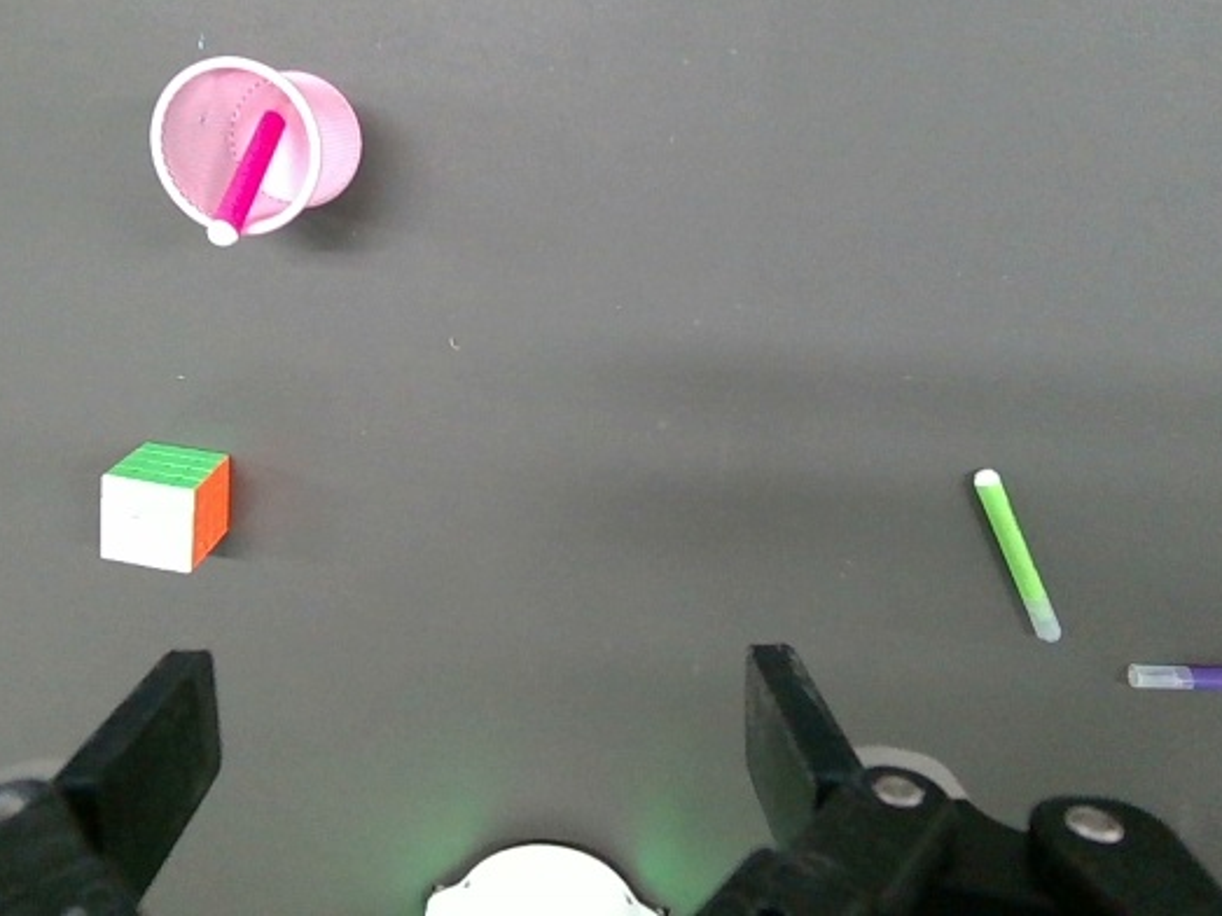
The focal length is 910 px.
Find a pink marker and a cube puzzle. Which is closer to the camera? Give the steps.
Pink marker: at (225, 227), depth ~ 46.1 cm
Cube puzzle: at (164, 501), depth ~ 56.7 cm
Depths: 46.1 < 56.7
Closer to the camera: pink marker
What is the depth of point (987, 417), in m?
0.580
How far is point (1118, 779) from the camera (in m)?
0.647
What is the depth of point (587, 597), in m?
0.633
